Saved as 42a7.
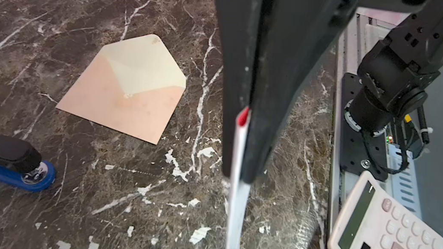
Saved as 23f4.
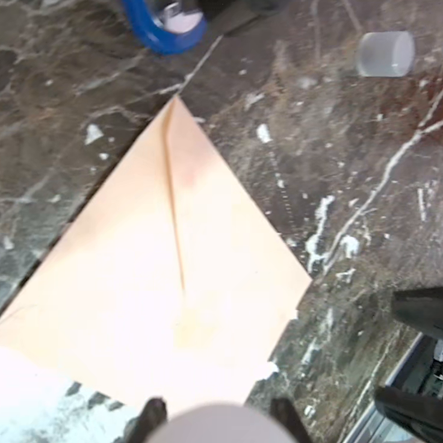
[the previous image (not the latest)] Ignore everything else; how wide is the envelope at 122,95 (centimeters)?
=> 16.2 cm
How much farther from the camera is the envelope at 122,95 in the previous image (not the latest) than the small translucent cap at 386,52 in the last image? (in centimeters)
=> 20.4 cm
